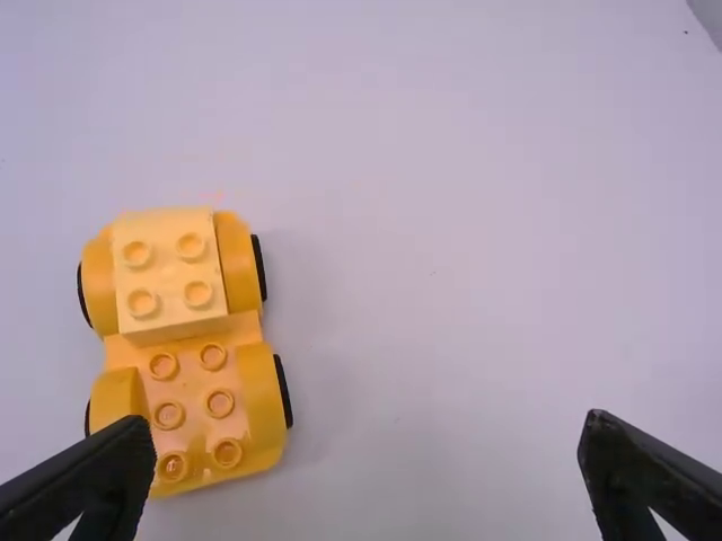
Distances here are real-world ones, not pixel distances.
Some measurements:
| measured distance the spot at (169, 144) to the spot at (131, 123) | 20 mm |
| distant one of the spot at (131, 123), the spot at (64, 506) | The spot at (131, 123) |
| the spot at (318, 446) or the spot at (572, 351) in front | The spot at (318, 446) |
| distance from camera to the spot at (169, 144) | 198 mm |
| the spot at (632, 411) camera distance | 197 mm |
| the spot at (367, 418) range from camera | 173 mm |
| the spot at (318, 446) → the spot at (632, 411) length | 141 mm |
